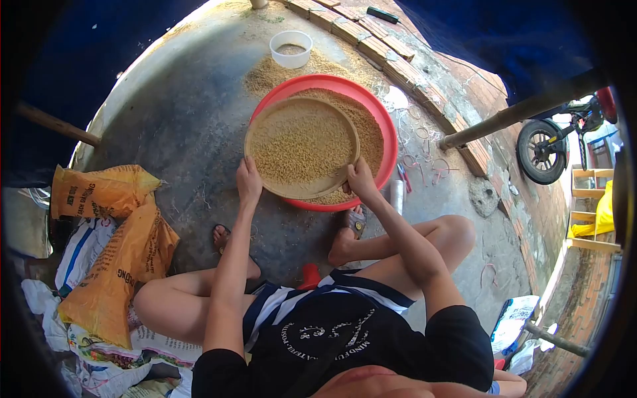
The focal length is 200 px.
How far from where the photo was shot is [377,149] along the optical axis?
662 millimetres

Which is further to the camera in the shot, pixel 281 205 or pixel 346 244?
pixel 281 205

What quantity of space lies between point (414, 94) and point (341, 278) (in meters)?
0.814

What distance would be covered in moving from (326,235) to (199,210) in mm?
473

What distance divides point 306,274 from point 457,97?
1.122 metres

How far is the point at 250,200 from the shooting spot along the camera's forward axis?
40.4 cm

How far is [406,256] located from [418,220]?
1.336 feet

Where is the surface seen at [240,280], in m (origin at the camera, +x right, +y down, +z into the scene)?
(-0.156, 0.170, 0.376)

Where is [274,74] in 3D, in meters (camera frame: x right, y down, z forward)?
(-0.172, -0.507, 0.715)

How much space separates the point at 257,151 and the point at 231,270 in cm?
27.3

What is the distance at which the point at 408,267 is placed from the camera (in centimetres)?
38.6

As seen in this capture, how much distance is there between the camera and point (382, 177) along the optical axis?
0.601 meters

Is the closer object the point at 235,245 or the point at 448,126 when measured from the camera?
the point at 235,245

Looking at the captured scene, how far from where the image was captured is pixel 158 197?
2.135 ft

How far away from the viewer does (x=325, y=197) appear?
1.993 ft

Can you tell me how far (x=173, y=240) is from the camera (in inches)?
24.42

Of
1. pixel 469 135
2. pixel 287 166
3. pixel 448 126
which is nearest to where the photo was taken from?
pixel 287 166

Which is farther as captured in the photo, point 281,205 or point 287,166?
point 281,205

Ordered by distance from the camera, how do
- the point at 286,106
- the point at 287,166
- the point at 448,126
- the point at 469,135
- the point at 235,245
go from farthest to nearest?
the point at 448,126, the point at 469,135, the point at 286,106, the point at 287,166, the point at 235,245

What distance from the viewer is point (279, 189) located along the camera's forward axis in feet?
1.456

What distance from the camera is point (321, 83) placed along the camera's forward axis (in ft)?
2.108

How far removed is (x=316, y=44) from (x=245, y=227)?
902mm

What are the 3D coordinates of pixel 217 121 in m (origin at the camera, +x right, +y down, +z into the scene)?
(-0.393, -0.304, 0.703)
